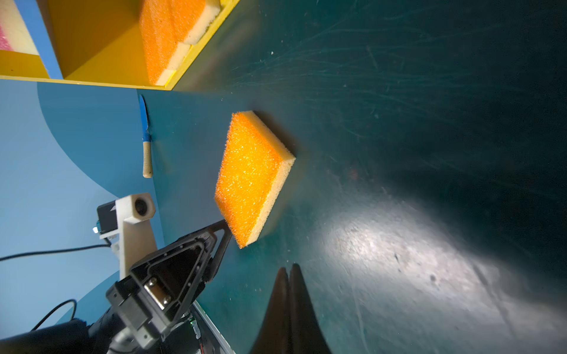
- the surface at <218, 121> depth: 252 mm.
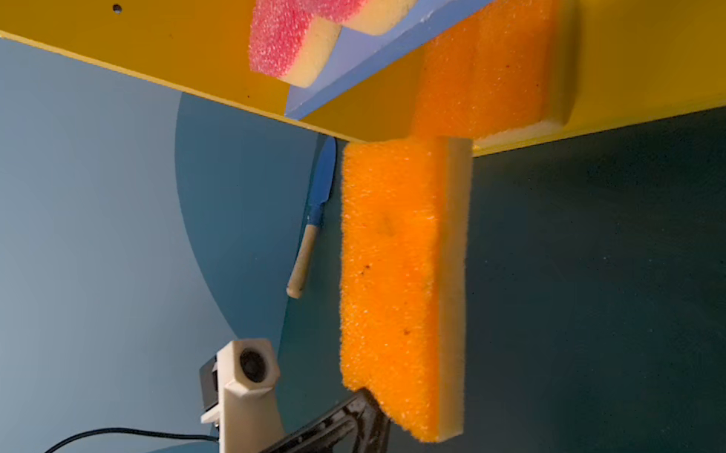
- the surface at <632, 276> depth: 267 mm.
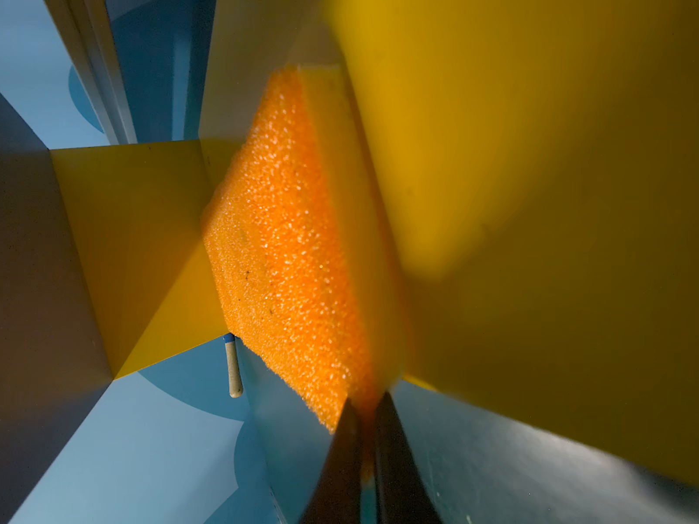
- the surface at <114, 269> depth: 282 mm.
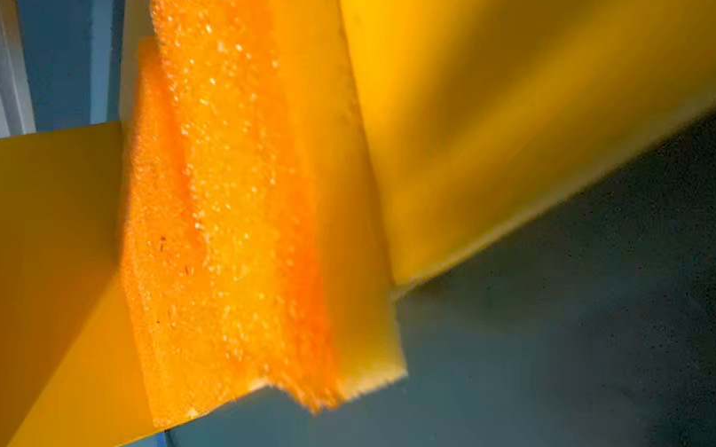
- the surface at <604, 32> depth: 69 mm.
